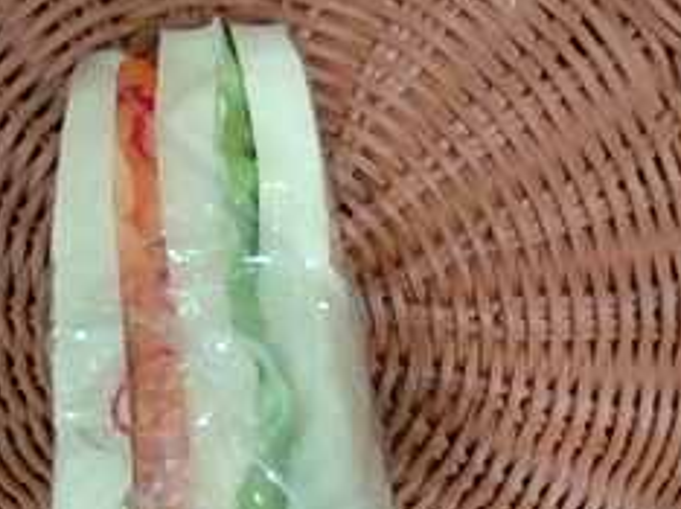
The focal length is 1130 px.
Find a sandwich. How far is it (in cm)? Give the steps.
Pixel: (213, 469)
Edges: (52, 455), (381, 457)
Size in the image = √((381 - 52)² + (457 - 455)²) = 329 px
Actual size ≈ 5.3 cm
Depth = focal length × actual size / size in the image = 1130 × 5.3 / 329 = 18.2 cm
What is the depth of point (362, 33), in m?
0.238
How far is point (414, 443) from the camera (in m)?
0.254
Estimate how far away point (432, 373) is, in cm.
25.0
